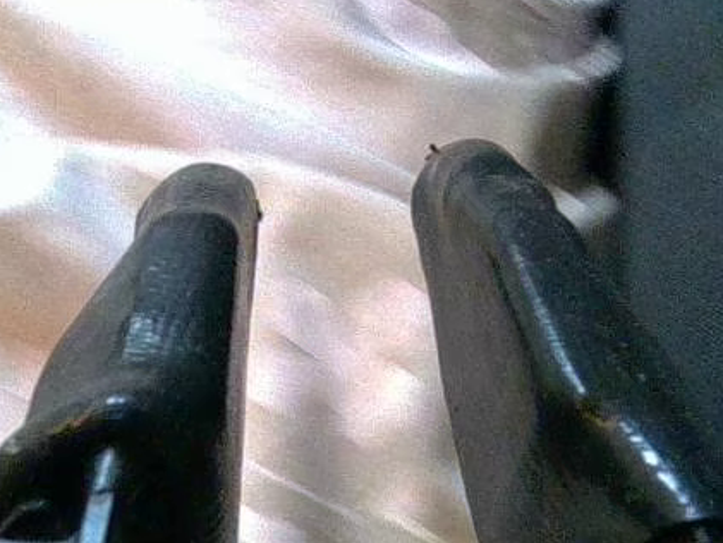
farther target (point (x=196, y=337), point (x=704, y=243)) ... Point (x=704, y=243)
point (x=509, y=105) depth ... 9.8 inches
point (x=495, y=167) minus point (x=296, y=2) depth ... -6.2 inches
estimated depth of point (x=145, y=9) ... 8.8 inches
